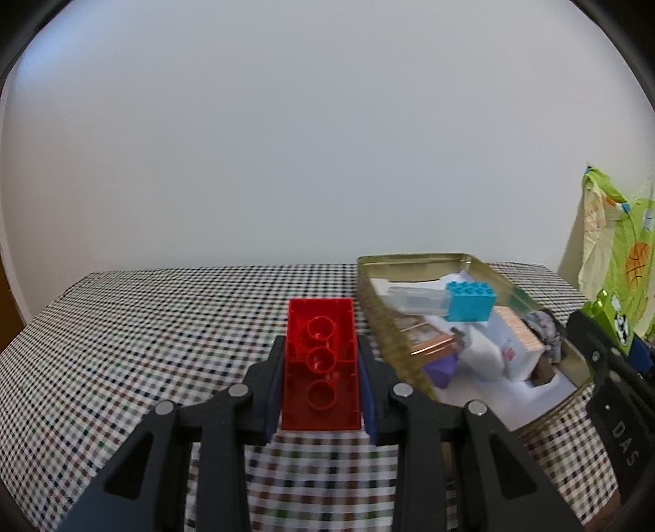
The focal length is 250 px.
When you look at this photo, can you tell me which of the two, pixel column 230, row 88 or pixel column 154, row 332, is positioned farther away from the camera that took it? I think pixel column 230, row 88.
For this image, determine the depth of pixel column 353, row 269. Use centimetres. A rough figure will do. I'd say 43 cm.
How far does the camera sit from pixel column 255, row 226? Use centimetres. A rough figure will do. Its depth is about 42 cm.
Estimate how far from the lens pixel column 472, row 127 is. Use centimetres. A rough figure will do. Roughly 33 cm from the viewpoint.
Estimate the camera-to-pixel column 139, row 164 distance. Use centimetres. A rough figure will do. Close to 36 cm.
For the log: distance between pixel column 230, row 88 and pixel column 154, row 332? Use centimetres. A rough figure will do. Just about 40 cm.
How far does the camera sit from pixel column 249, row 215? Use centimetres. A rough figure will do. Its depth is about 42 cm.
